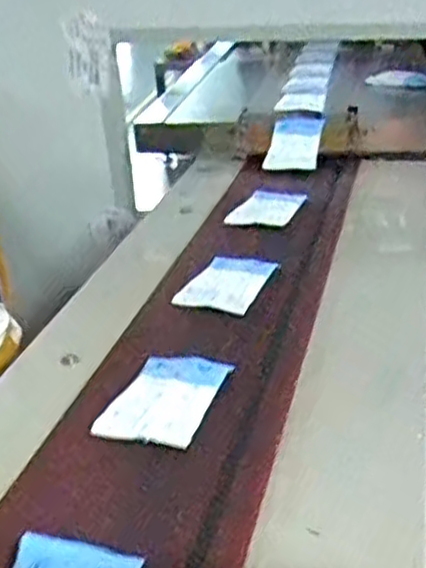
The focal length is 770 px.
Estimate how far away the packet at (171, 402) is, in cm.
69.0
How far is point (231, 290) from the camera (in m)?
0.878
